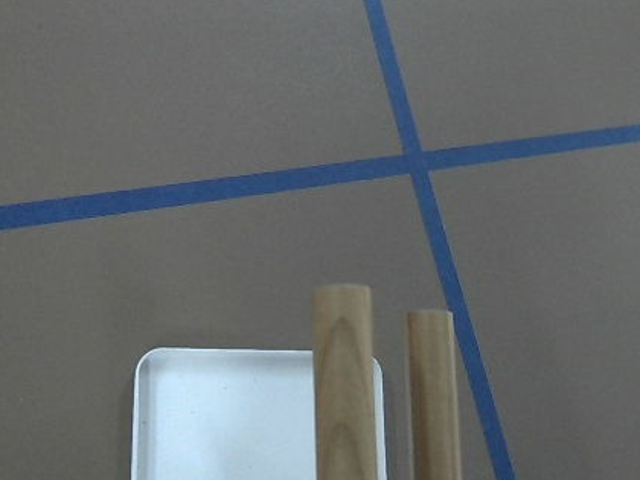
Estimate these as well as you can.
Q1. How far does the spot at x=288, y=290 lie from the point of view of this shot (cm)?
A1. 31.3

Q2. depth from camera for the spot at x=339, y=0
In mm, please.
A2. 360

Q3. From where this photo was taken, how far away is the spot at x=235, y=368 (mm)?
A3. 294

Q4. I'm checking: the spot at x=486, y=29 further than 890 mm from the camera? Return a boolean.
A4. false

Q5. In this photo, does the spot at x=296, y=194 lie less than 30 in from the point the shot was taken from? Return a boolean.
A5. true

